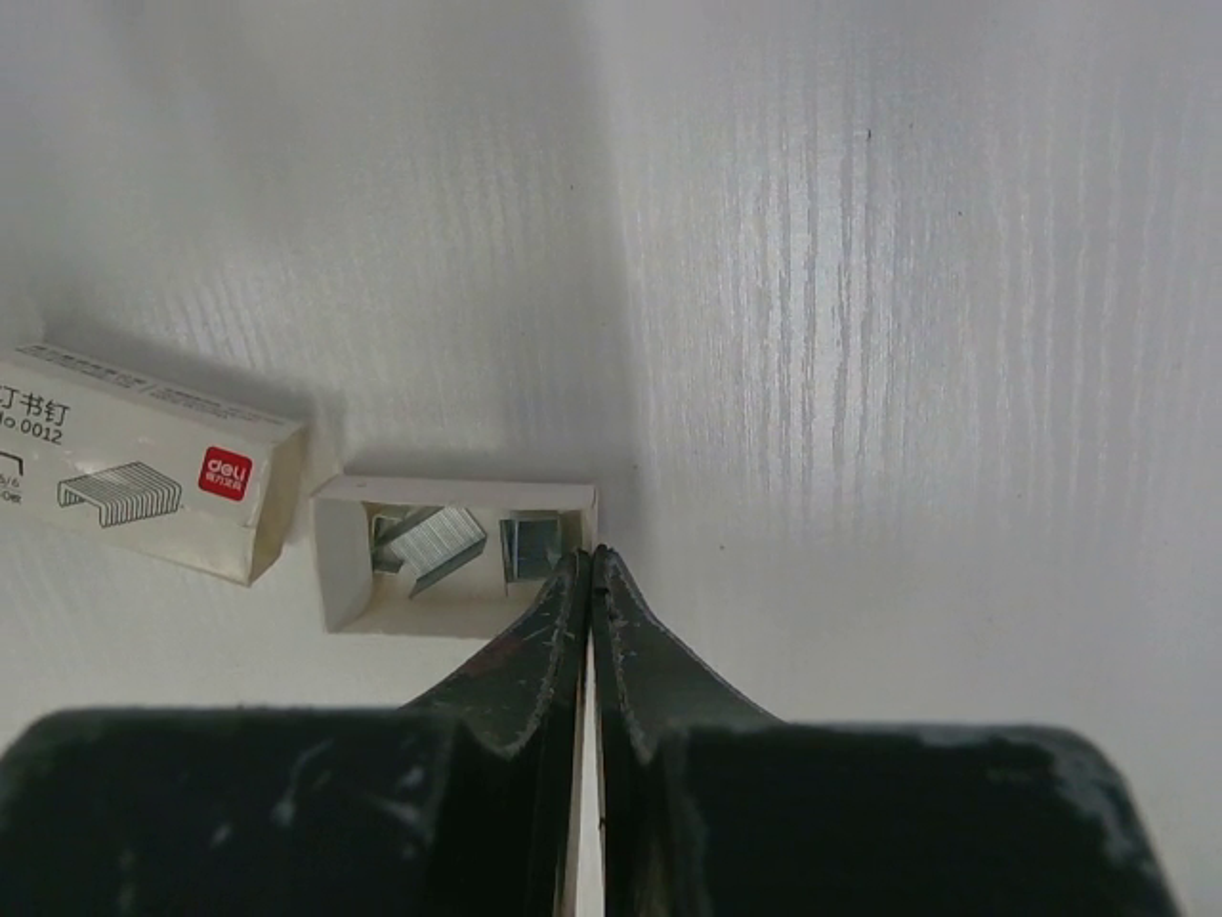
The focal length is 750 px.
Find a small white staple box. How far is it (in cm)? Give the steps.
Position in the image: (172, 472)
Endpoints: (115, 543), (161, 383)
Apparent size = √((161 − 115)² + (543 − 383)²) = 166 px
Actual size ≈ 3.1 cm
Depth = focal length × actual size ÷ apparent size = 750 × 3.1 ÷ 166 = 14.0 cm
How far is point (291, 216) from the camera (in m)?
0.135
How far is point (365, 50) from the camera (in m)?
0.125
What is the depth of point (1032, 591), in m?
0.158
